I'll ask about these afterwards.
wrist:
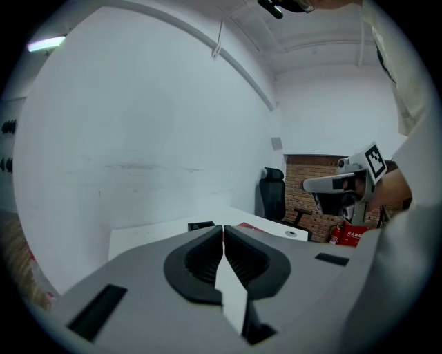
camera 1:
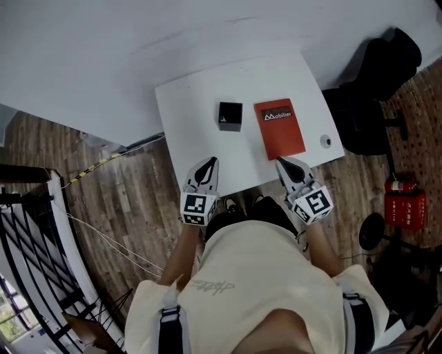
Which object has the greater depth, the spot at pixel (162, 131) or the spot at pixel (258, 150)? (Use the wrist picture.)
The spot at pixel (258, 150).
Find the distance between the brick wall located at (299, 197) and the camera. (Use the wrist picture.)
141.8 centimetres.
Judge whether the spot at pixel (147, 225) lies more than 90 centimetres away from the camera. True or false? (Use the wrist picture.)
False.
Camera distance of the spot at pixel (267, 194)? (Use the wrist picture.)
112.1 centimetres.
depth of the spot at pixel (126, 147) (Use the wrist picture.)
33.9 centimetres.
